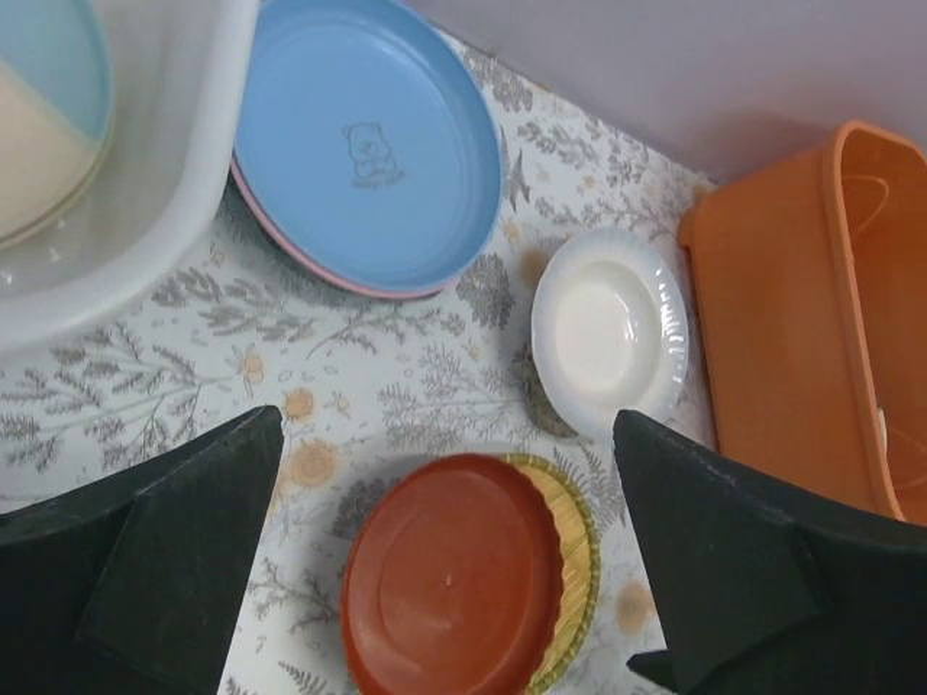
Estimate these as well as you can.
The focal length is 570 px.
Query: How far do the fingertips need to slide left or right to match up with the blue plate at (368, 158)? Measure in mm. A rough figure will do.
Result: Roughly 56 millimetres to the left.
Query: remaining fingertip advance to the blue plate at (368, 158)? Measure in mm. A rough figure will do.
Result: I'd say 259 millimetres.
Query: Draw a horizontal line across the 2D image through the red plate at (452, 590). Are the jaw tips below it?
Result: No.
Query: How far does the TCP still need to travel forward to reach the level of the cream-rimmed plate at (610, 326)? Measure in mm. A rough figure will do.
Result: 261 millimetres.
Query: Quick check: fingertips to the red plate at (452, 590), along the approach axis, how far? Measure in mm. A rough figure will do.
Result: About 38 millimetres.
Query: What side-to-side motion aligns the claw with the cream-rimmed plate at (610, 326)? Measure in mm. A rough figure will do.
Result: Estimate: 141 millimetres to the right.
